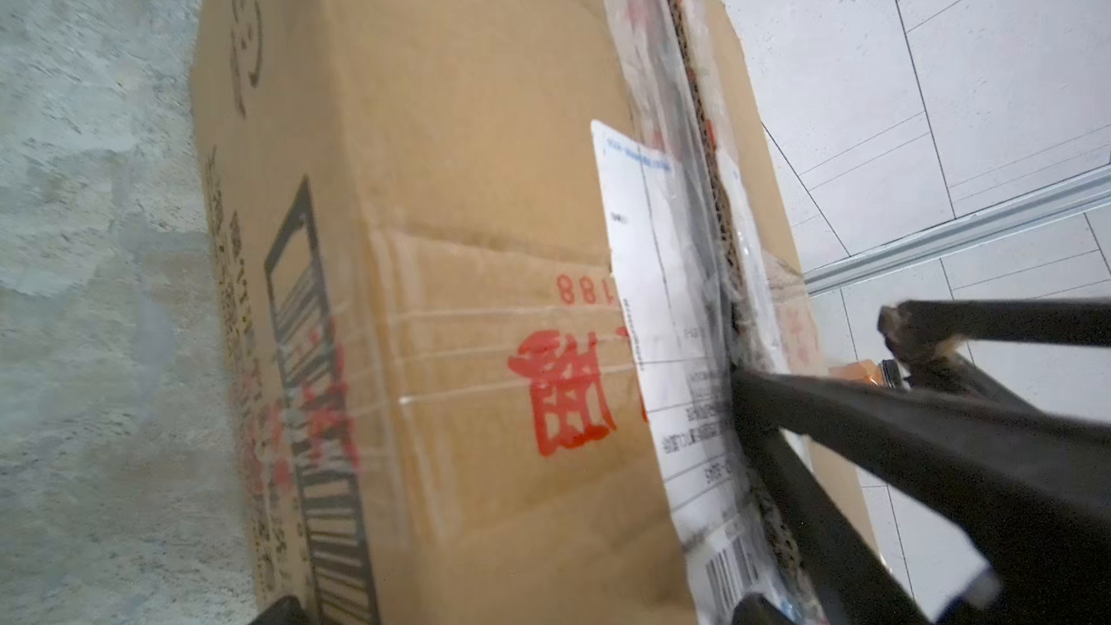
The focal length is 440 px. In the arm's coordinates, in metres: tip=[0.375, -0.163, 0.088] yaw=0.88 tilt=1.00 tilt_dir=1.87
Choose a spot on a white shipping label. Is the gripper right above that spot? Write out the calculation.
White shipping label: at (650, 329)
Going straight down, the gripper lands at: (511, 621)
Gap right in the image ≈ 0.007 m
Gap up in the image ≈ 0.054 m
Image right, in the arm's axes = (cos(yaw), sin(yaw)) = (cos(0.88), sin(0.88)) = (0.637, 0.771)
Image up, in the arm's axes = (-sin(yaw), cos(yaw)) = (-0.771, 0.637)
Move = gap right · image right + gap up · image up = 0.007 · (0.637, 0.771) + 0.054 · (-0.771, 0.637) = (-0.037, 0.040) m
Target = tip + move = (0.375, -0.163) + (-0.037, 0.040) = (0.338, -0.123) m
Distance to move = √((-0.037)² + 0.040²) = 0.054 m
Lined up (within 0.02 m)? 0.054 ≥ 0.02, so no
